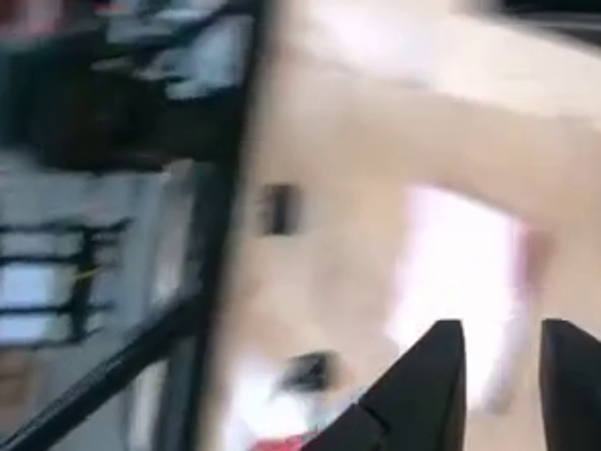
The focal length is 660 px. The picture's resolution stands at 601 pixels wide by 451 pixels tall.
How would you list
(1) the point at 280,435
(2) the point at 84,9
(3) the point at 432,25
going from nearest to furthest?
(3) the point at 432,25 < (1) the point at 280,435 < (2) the point at 84,9

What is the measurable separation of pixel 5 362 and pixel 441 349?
18.284 feet

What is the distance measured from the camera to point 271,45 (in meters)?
0.47

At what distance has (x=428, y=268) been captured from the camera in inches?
11.19

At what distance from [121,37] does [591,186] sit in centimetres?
36.3

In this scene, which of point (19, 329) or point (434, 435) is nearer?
point (434, 435)

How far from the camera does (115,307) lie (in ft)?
15.20

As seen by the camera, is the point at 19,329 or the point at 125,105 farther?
the point at 19,329

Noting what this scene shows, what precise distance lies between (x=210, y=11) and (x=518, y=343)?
0.37 metres

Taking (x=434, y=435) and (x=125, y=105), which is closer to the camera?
(x=434, y=435)

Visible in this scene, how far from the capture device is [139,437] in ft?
2.13

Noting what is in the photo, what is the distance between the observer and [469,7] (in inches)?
10.77

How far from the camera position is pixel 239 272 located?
1.630ft

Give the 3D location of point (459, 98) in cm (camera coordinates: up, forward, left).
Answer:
(5.4, 27.5, -6.8)

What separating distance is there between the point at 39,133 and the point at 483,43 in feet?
0.95

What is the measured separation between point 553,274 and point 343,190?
16.0 cm

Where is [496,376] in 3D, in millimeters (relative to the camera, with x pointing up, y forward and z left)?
(-57, 240, -74)

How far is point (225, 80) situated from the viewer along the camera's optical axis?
0.49 metres

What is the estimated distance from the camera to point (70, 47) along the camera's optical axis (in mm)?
444

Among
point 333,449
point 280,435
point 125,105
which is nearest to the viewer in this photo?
point 333,449

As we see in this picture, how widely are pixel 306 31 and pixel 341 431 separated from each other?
0.38 m

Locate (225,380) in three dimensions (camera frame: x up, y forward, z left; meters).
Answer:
(-0.115, 0.507, 0.053)

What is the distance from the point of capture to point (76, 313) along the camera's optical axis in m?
4.80
